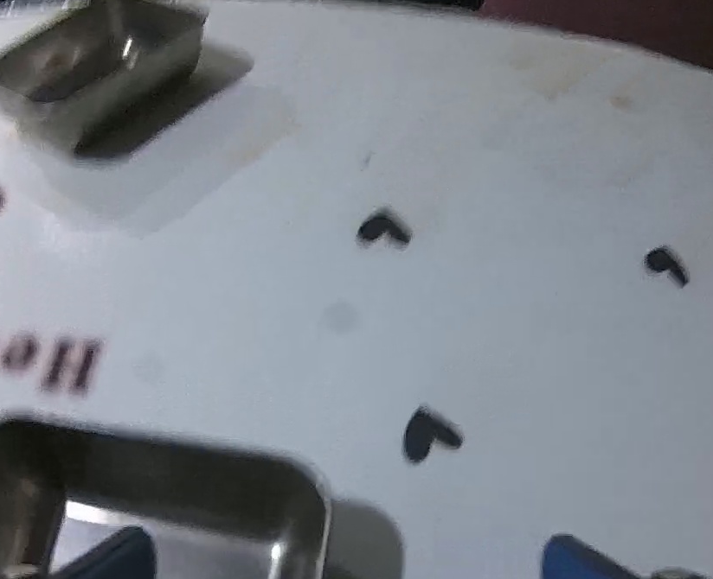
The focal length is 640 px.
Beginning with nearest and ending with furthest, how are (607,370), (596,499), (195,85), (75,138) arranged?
1. (596,499)
2. (607,370)
3. (75,138)
4. (195,85)

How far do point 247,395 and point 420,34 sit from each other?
31.9 centimetres

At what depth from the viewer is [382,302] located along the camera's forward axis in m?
0.288

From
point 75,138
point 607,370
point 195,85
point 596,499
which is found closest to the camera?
point 596,499

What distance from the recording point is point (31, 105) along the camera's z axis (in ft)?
1.026

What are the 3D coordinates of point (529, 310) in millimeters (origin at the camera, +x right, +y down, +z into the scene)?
(81, 9, 292)

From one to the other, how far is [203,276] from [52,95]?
0.672 feet

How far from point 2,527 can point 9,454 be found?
0.026 meters

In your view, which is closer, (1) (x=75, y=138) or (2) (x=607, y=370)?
(2) (x=607, y=370)

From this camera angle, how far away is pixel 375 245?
310 millimetres

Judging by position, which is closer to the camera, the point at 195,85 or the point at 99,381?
the point at 99,381

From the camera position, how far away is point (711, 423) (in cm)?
25.9

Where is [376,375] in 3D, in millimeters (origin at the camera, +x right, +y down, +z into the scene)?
(8, 35, 263)

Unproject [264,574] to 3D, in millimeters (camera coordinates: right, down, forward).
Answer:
(-32, 97, 202)

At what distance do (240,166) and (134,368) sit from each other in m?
0.135

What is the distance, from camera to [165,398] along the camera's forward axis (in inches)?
9.71

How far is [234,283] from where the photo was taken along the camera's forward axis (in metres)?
0.290

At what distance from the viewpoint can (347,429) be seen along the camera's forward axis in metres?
0.246

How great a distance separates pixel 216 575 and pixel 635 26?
1.912 metres

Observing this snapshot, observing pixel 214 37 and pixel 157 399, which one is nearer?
pixel 157 399

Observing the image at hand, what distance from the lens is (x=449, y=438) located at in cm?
24.7

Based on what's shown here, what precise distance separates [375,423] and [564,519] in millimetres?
84

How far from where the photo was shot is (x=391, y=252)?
30.8cm
